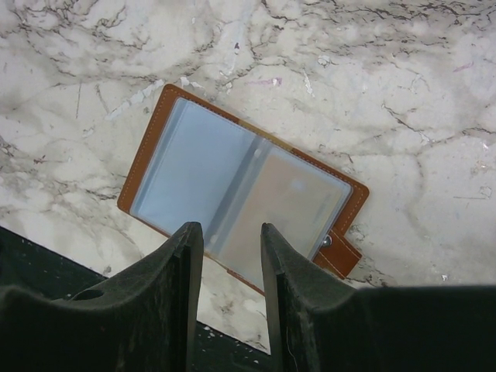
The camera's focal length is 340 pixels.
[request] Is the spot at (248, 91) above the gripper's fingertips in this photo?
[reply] yes
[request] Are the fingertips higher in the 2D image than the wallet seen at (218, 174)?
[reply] no
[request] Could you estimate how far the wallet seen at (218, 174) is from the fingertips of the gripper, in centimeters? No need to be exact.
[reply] 9
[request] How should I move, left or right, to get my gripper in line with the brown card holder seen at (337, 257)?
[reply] right
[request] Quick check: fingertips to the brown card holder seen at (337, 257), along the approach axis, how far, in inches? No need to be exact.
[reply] 1
